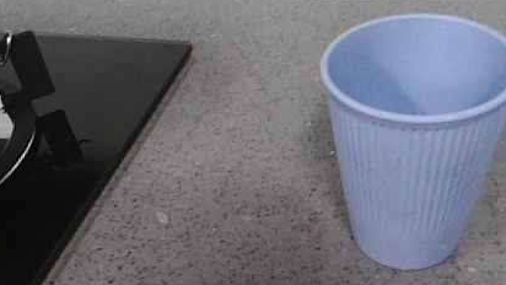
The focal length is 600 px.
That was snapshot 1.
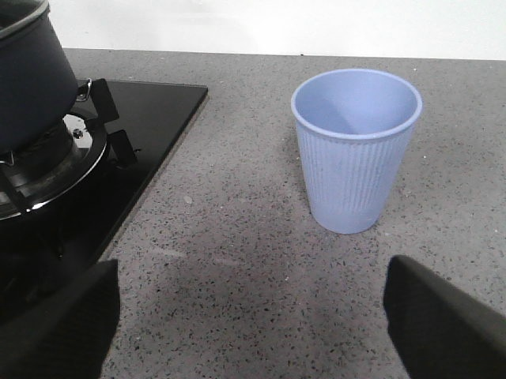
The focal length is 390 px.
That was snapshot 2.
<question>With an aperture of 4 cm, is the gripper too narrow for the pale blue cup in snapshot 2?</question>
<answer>yes</answer>
